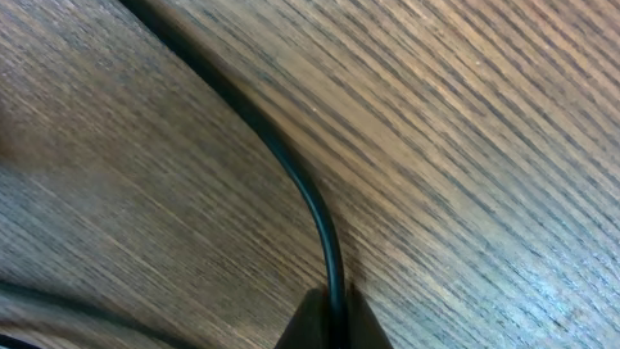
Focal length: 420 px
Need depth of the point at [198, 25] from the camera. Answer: Looks like 3.3 inches.
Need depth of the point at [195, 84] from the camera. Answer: Looks like 3.4 inches.
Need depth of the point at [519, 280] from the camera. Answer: Looks like 3.6 inches.
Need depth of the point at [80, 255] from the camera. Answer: Looks like 4.0 inches.
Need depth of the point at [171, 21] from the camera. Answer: Looks like 3.3 inches.
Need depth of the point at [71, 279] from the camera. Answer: Looks like 4.1 inches.
